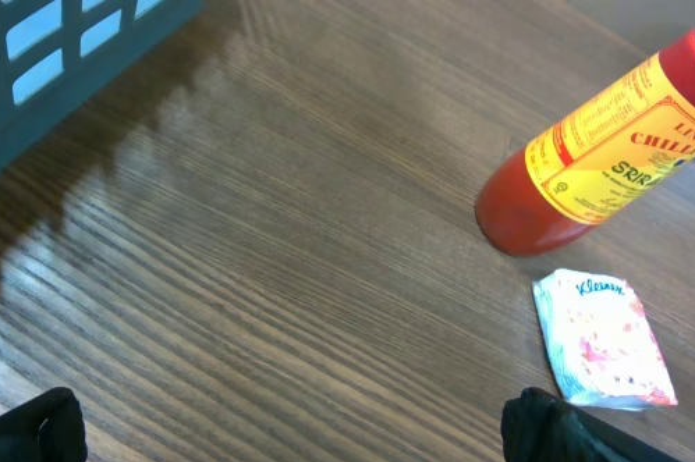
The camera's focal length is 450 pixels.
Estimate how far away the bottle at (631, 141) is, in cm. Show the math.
Physical span ≈ 5.1 cm
Edge pixels: (599, 95), (659, 182)
Apparent span = √((659 − 599)² + (182 − 95)²) = 106 px
Depth = focal length × physical span / apparent span = 450 × 5.1 / 106 = 21.7 cm
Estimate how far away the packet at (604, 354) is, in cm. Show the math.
Physical span ≈ 7.6 cm
Edge pixels: (574, 271), (623, 407)
Apparent span = √((623 − 574)² + (407 − 271)²) = 145 px
Depth = focal length × physical span / apparent span = 450 × 7.6 / 145 = 23.6 cm
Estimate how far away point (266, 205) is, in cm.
24.1
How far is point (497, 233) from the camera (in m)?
0.28
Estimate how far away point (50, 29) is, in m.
0.16
